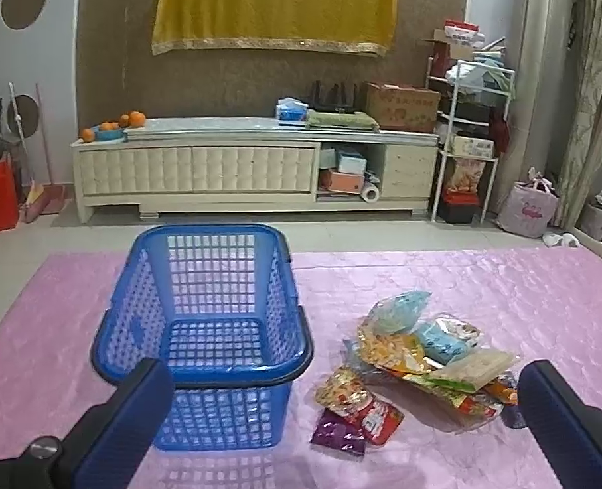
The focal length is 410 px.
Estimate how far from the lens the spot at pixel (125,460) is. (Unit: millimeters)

79 mm

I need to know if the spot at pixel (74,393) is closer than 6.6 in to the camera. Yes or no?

No

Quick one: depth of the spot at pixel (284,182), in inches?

69.7 in

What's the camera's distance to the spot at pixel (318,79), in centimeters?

188.9 cm

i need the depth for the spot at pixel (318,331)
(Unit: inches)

19.6 in

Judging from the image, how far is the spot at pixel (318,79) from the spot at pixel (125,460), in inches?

79.0 in

